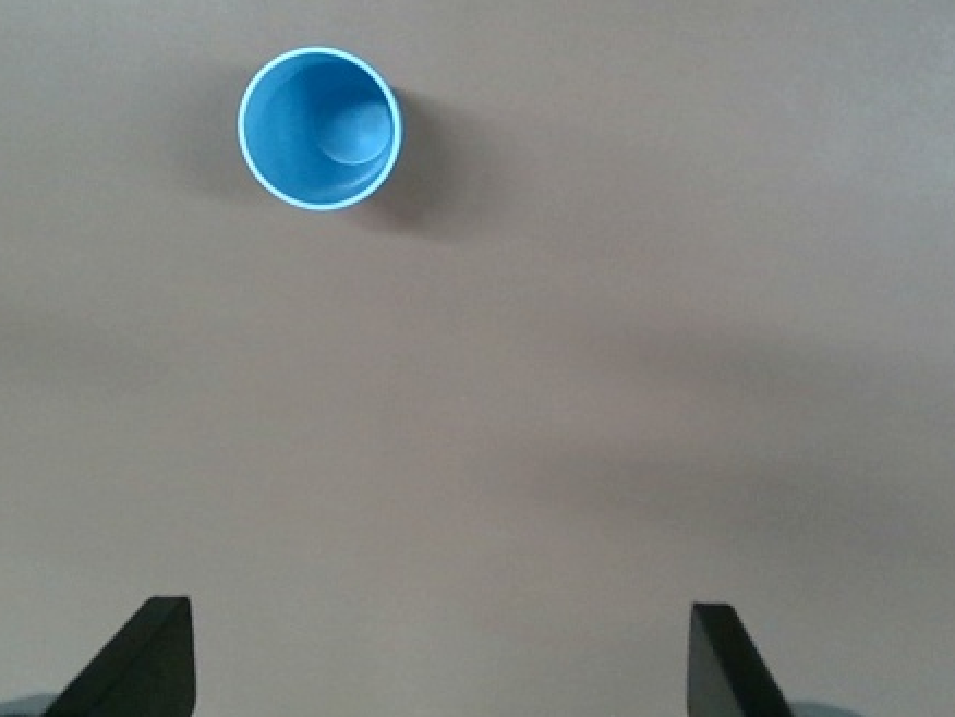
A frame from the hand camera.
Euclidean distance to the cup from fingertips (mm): 401
